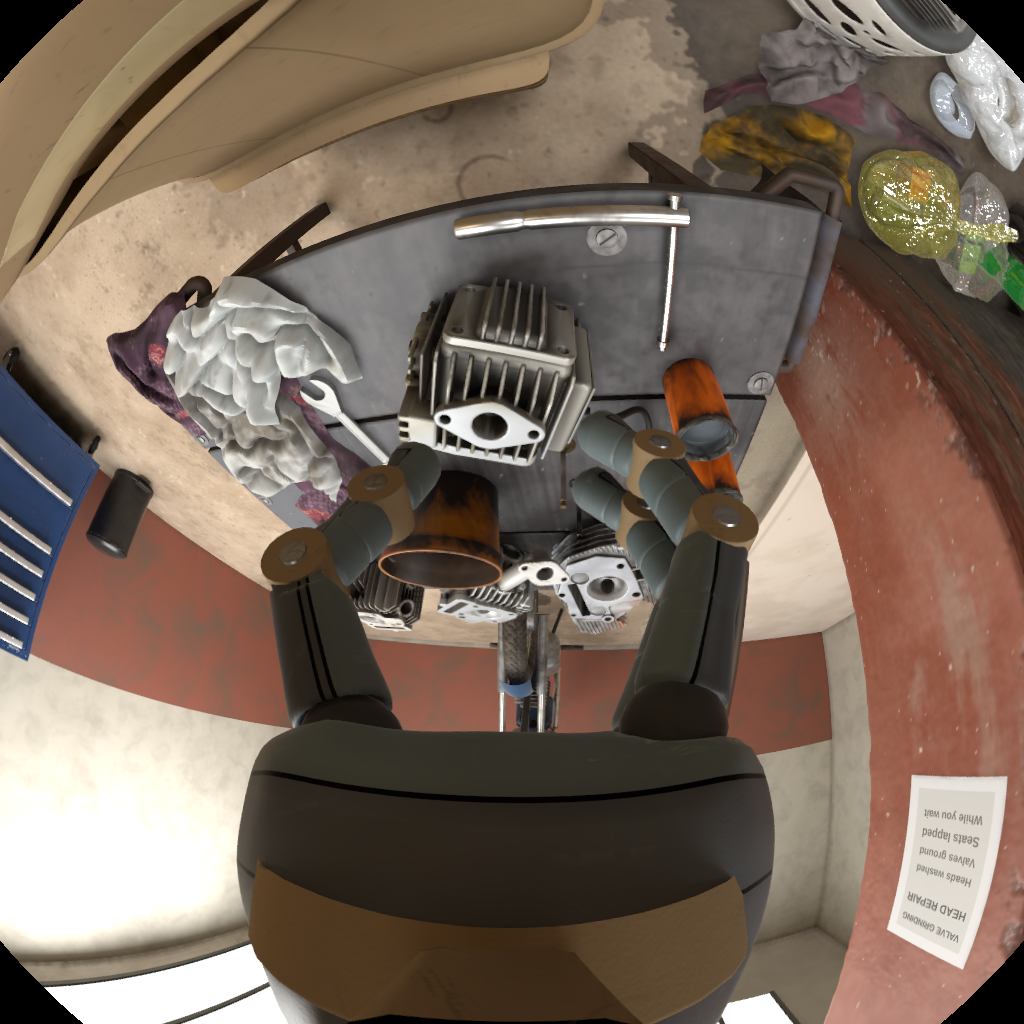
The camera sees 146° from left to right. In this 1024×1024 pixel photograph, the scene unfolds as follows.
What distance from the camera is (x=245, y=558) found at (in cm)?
204.5

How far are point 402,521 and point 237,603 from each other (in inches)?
114.60

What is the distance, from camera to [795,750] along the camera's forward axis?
88.40 inches

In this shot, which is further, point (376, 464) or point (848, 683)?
point (848, 683)

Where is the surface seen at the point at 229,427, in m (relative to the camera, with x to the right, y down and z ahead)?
(-0.293, -0.088, 0.340)

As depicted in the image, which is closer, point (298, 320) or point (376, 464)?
point (298, 320)

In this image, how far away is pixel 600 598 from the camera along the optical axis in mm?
483

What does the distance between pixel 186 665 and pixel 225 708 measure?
452mm

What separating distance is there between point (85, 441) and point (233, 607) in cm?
150.3

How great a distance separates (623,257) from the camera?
0.20 meters

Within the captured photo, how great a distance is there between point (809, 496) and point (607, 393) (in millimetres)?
1170

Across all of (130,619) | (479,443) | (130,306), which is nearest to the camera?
(479,443)

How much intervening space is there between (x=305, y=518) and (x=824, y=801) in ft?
12.81

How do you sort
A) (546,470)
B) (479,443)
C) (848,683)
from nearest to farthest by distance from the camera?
(479,443) < (546,470) < (848,683)

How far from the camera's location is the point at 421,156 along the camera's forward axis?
1.444 ft

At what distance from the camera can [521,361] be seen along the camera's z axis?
0.19 meters

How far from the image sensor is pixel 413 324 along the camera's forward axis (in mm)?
254

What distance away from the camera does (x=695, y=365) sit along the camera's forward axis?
9.93 inches

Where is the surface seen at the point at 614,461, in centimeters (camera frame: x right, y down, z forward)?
(2.6, -1.3, 10.0)

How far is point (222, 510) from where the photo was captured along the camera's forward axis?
1523 mm

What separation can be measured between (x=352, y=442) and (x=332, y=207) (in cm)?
50.0

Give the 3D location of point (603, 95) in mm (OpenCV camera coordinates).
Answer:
(129, -589, 338)

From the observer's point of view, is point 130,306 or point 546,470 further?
point 130,306
